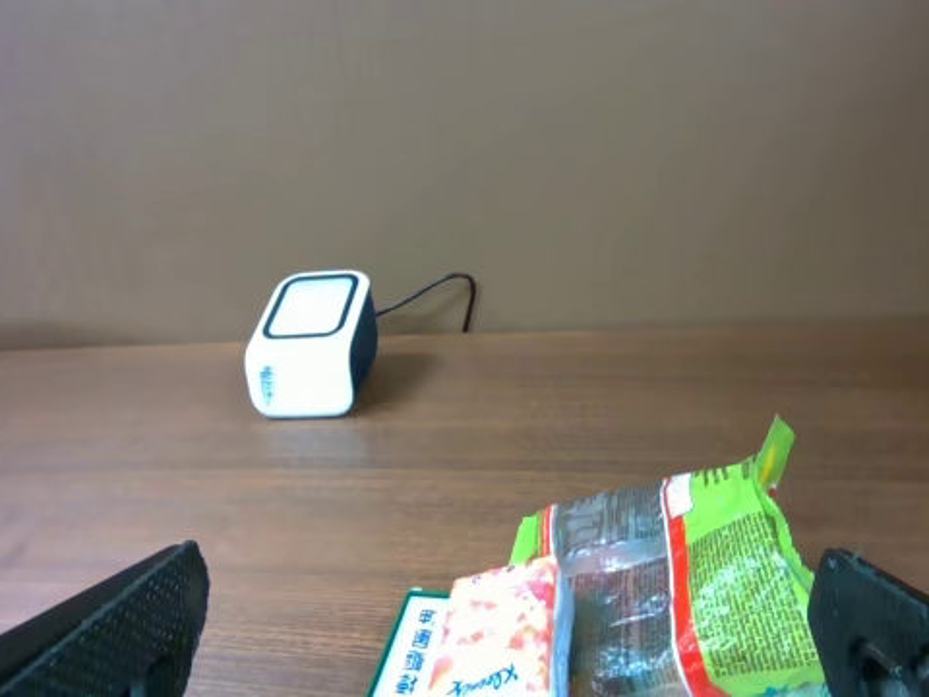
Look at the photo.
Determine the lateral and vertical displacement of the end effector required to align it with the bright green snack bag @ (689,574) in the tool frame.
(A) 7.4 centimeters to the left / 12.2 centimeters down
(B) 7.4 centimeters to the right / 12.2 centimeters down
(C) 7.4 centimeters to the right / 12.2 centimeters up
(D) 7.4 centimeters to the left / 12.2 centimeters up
B

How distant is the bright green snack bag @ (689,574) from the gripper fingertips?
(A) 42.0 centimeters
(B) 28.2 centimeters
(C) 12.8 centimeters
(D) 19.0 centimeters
D

